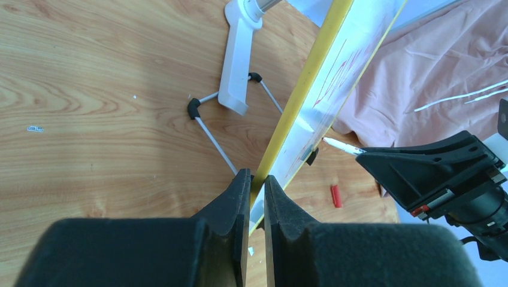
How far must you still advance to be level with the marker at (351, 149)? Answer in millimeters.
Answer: 119mm.
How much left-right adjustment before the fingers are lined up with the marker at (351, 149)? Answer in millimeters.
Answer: Right 112mm.
